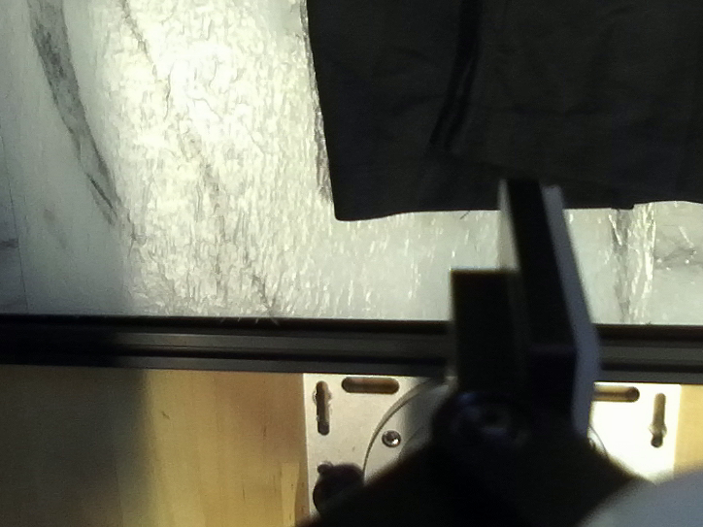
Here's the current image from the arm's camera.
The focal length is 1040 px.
measured distance the surface at <609, 221> to the surface at <588, 458>:
399 mm.
the surface at <588, 458> distance from viewpoint:
103 mm.
closer: the surface at <643, 44> or the surface at <345, 326>:
The surface at <643, 44>.
true distance the surface at <22, 349> to the surface at <345, 326>:
161 mm.
real distance the surface at <419, 280> to the surface at <643, 44>:
151 mm.
the surface at <609, 221> depth estimate:
488 mm.
